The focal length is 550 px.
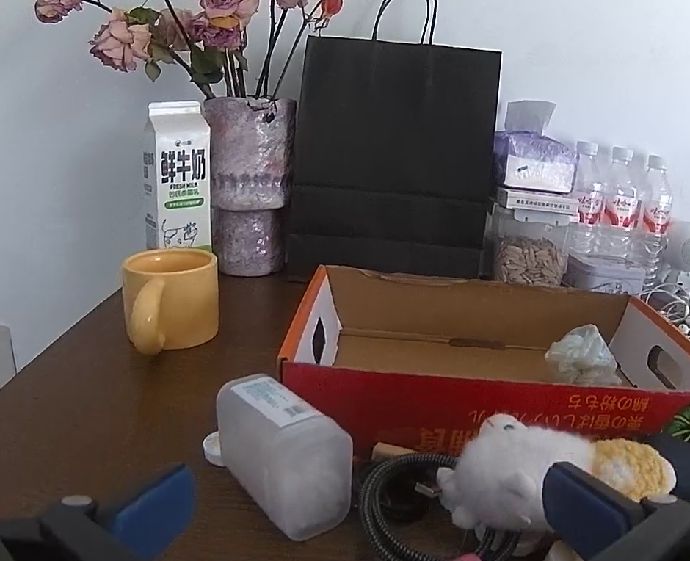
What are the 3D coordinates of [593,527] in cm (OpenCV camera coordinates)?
(5.3, 5.2, 10.0)

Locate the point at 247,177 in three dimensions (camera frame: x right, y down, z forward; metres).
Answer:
(-0.126, -0.134, 0.696)

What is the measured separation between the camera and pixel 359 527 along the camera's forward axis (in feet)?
0.944

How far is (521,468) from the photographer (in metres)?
0.236

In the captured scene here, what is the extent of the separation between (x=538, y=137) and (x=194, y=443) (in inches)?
21.51

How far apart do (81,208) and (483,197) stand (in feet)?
2.088

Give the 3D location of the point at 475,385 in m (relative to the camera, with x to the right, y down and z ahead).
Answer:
(0.079, 0.063, 0.320)

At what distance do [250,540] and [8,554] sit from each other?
0.229 meters

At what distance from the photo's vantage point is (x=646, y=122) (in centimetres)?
75.9

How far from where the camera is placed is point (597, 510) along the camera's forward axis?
100 millimetres

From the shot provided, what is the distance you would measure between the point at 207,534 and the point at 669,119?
872 mm

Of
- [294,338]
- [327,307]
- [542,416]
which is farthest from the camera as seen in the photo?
[327,307]

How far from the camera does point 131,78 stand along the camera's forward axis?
2.551 feet

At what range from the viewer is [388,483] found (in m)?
0.298

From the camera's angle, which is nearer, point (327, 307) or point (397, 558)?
point (397, 558)

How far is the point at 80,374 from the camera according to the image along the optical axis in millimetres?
445

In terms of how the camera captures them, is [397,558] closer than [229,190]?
Yes

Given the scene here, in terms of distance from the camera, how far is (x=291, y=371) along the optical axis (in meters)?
0.327

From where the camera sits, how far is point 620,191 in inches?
29.82

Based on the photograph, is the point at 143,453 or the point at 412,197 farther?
the point at 412,197

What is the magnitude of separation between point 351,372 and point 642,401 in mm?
193

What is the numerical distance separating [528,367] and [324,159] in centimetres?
37.0

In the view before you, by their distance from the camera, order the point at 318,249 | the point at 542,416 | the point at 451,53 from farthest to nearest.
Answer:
1. the point at 318,249
2. the point at 451,53
3. the point at 542,416
